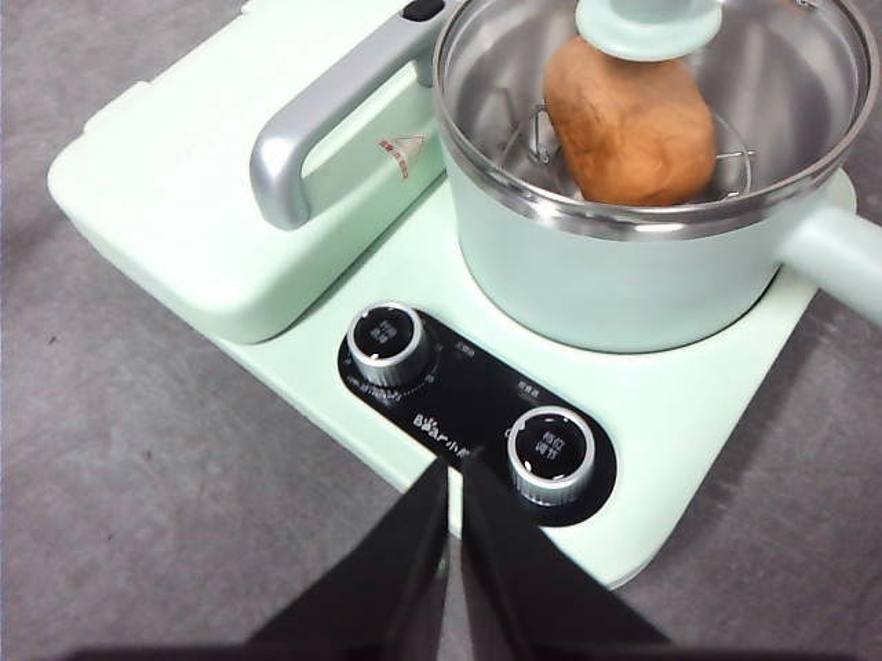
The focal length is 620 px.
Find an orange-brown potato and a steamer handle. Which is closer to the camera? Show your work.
Orange-brown potato: at (631, 123), depth ≈ 23.3 cm
Steamer handle: at (405, 37), depth ≈ 28.5 cm
Compare the depths: 23.3 < 28.5
Closer to the camera: orange-brown potato
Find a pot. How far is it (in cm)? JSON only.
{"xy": [596, 276], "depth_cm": 22.6}
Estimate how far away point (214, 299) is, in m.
0.275
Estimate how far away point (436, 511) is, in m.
0.098
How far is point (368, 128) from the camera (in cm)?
29.9
